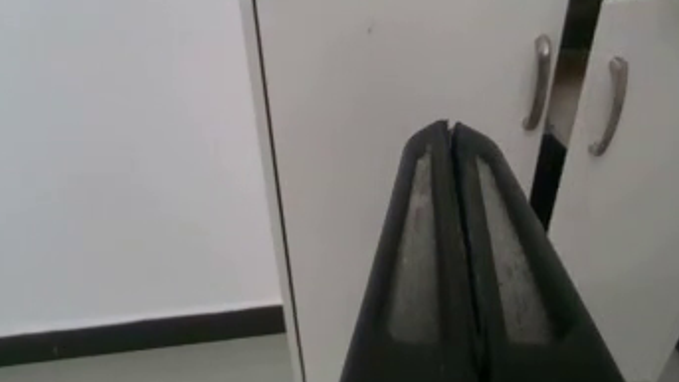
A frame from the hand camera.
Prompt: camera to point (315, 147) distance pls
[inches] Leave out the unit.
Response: 25.1

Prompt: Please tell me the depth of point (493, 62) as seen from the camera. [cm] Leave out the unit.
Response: 60.1

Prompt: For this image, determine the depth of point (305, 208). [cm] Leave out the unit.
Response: 69.1

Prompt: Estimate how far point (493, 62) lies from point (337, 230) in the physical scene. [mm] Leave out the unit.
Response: 251

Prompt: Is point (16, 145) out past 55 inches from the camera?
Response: no

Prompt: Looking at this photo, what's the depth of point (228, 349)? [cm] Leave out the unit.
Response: 130.5

